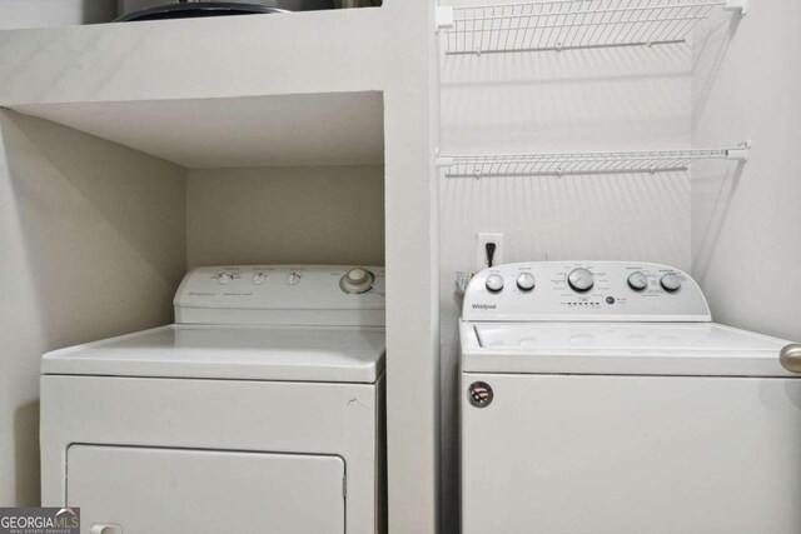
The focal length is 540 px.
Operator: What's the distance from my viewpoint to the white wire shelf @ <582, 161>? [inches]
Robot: 57.2 inches
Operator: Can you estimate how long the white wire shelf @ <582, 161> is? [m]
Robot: 0.850 metres
